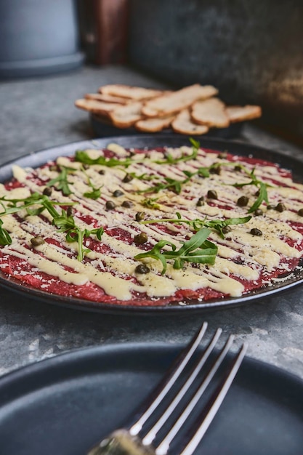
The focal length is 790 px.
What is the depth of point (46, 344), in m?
0.494
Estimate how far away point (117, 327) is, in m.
0.506
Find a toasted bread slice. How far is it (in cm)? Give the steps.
Position in the image: (177, 100)
Opposite edges: (142, 112), (214, 87)
Apparent size = sqrt((214 - 142)^2 + (112 - 87)^2) = 76 px
True size ≈ 8.9 cm
Depth = focal length * true size / apparent size = 790 * 8.9 / 76 = 92.5 cm
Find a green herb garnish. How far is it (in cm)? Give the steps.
Position in the image: (203, 222)
Opposite edges: (142, 221), (248, 221)
Apparent size = 248 - 142 = 106 px
True size ≈ 7.7 cm
Depth = focal length * true size / apparent size = 790 * 7.7 / 106 = 57.4 cm
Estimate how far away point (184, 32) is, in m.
1.131
